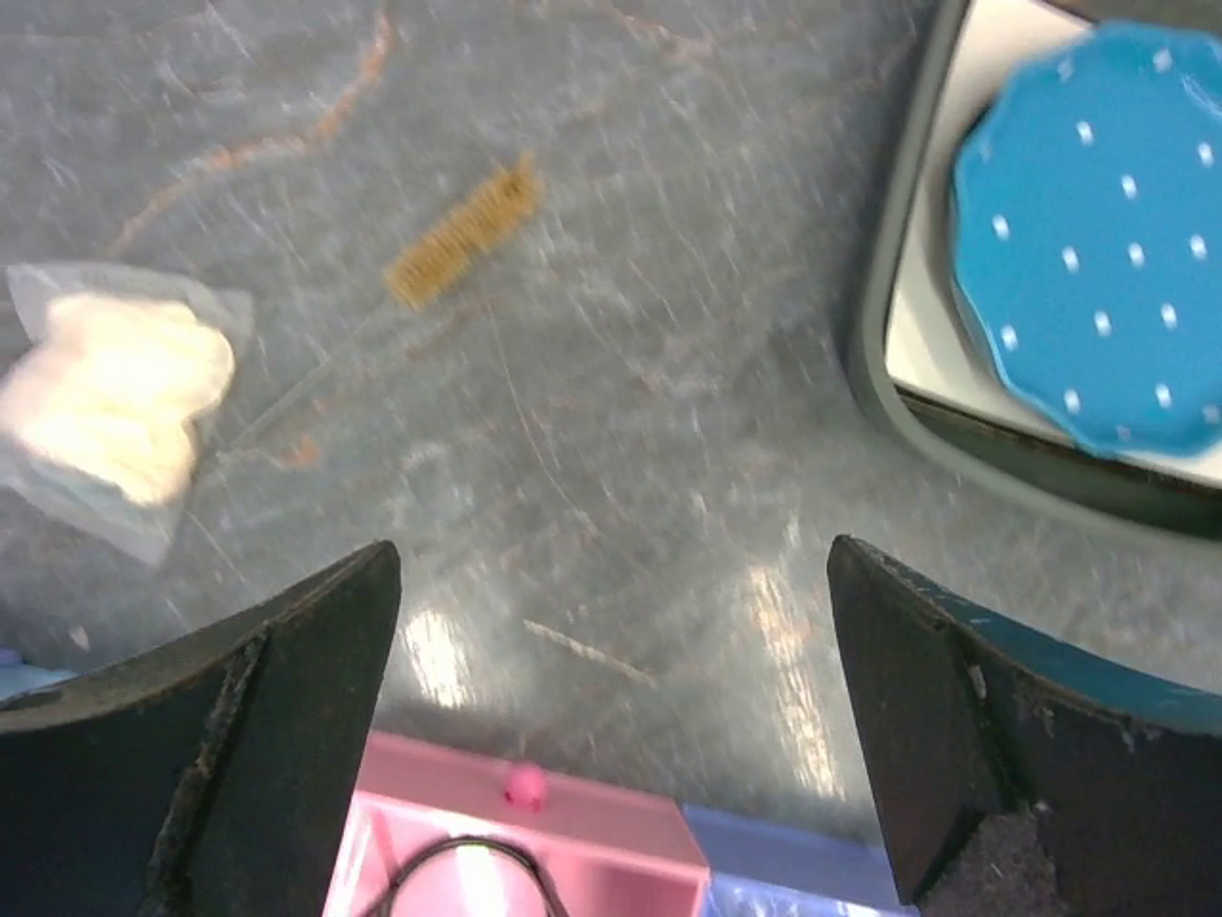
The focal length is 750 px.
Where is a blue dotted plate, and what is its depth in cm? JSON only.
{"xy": [1089, 176], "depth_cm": 34.7}
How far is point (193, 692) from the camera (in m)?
0.078
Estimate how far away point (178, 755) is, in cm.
7.5
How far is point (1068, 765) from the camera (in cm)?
6.9
